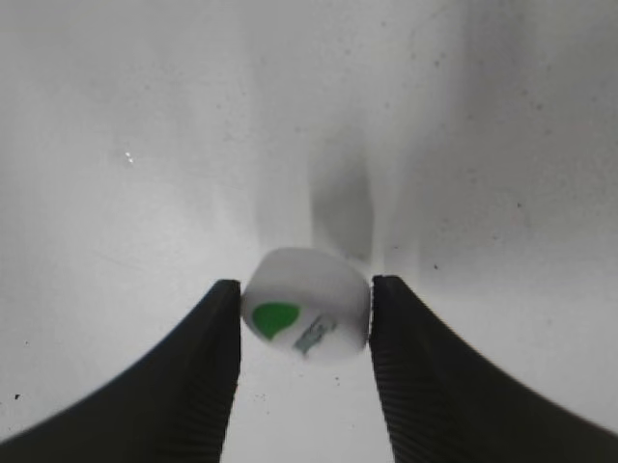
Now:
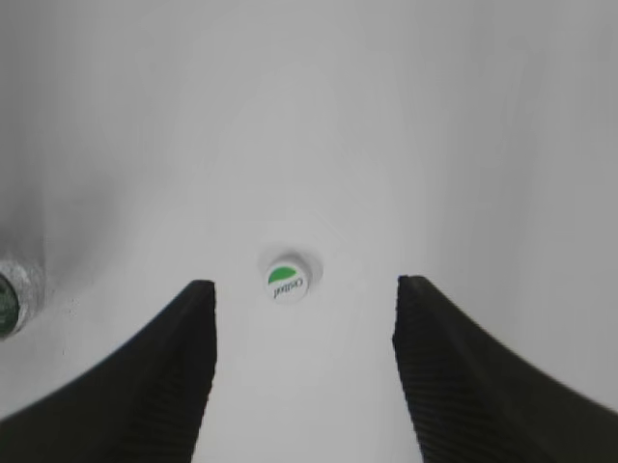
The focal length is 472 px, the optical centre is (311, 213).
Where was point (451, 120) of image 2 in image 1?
out of view
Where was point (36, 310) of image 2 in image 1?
out of view
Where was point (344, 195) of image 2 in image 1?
out of view
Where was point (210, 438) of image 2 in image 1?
out of view
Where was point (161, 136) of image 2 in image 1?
out of view
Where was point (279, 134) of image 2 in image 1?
out of view
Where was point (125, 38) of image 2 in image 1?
out of view
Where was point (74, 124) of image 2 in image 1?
out of view
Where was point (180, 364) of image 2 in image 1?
on the gripper
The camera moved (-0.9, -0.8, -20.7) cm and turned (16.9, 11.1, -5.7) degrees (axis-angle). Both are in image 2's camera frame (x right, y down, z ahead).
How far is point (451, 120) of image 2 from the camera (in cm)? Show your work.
Match in image 1: out of view, so can't triangulate
Depth: about 29.6 cm
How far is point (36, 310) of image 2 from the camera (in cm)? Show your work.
Match in image 1: out of view, so can't triangulate
Depth: about 35.7 cm
